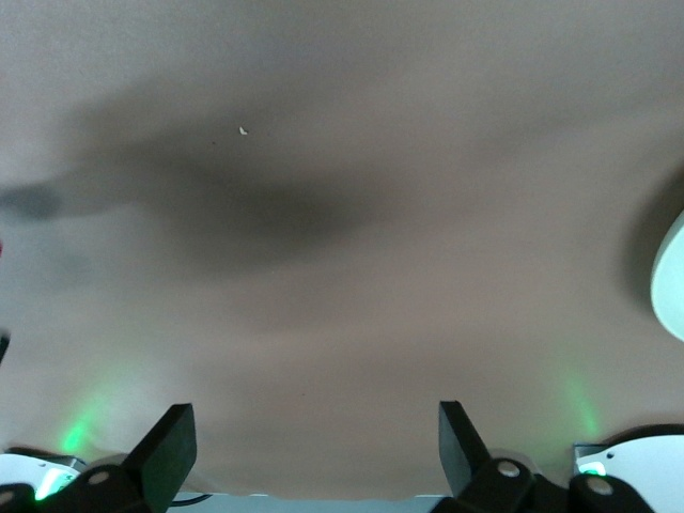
Input: Distance of the point at 451,197 from the lens (cm)?
Output: about 28 cm
Input: Is it more than 10 cm from the camera to the point at 289,174?
Output: yes
Input: How much further away from here is the point at 623,283 than the point at 662,91 (cm)?
Output: about 9 cm
